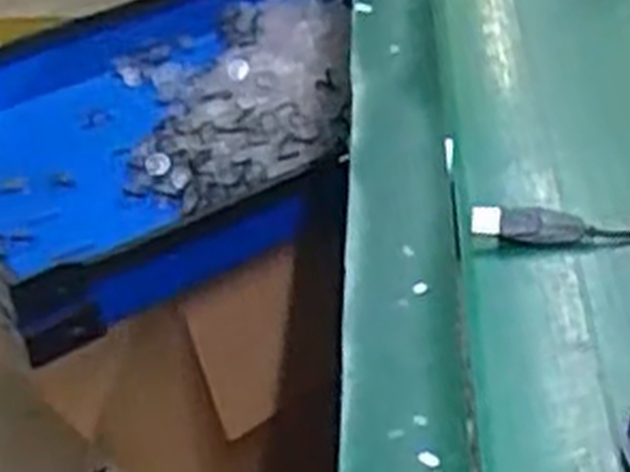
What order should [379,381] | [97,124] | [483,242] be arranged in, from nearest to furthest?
[379,381] < [483,242] < [97,124]

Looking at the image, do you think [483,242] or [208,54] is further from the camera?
[208,54]

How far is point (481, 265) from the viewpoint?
0.564m

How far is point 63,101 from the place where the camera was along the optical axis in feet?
4.550

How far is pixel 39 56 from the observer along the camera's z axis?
4.582 ft

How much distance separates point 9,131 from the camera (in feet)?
4.367

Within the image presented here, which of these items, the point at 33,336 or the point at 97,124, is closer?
the point at 33,336

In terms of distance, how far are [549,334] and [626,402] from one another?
0.166ft

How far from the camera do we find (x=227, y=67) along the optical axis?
1.361 m

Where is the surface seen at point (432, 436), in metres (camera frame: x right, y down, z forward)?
(0.045, 0.077, 0.471)

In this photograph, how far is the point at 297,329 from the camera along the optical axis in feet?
3.870

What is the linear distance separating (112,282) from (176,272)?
2.10 inches

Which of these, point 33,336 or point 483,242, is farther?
point 33,336

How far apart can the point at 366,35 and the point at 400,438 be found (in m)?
0.342

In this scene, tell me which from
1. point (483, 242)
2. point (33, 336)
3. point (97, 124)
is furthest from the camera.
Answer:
point (97, 124)

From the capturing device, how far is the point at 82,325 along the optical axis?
103.5cm

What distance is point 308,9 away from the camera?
1.446 m

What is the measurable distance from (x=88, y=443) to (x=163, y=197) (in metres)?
0.371

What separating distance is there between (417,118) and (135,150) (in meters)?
0.664

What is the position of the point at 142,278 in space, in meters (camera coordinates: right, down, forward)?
(-0.144, 0.035, 1.036)

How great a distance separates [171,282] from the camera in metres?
1.055

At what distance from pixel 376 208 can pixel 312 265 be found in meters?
0.521

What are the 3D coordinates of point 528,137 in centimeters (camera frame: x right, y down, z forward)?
(11.6, -5.3, 65.2)
